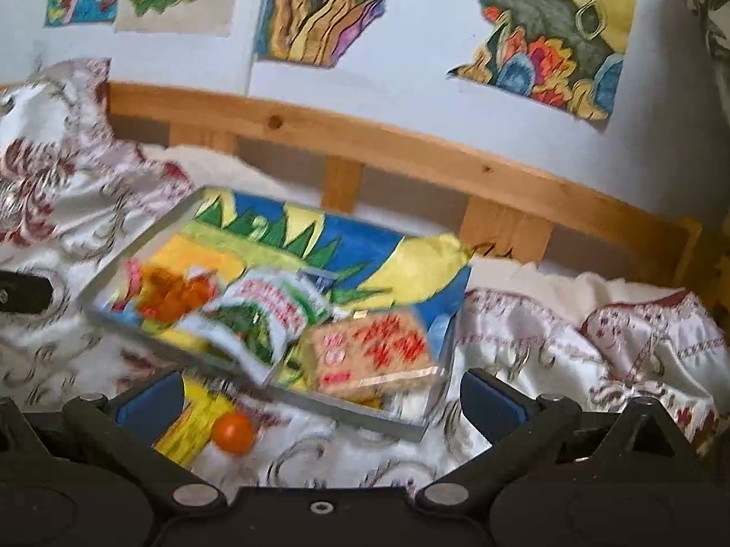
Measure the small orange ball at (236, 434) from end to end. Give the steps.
Real span ~ 3.3 cm
Edges: (215, 422), (254, 445)
Span in pixels = sqrt((254 - 215)**2 + (445 - 422)**2) = 45 px
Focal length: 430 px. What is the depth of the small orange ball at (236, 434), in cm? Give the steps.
Depth = focal length * real span / span in pixels = 430 * 3.3 / 45 = 31.5 cm
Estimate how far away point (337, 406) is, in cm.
31.5
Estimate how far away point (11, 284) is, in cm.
15.3
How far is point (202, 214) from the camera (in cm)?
55.6
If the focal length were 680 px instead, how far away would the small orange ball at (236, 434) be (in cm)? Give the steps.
Depth = focal length * real span / span in pixels = 680 * 3.3 / 45 = 49.9 cm
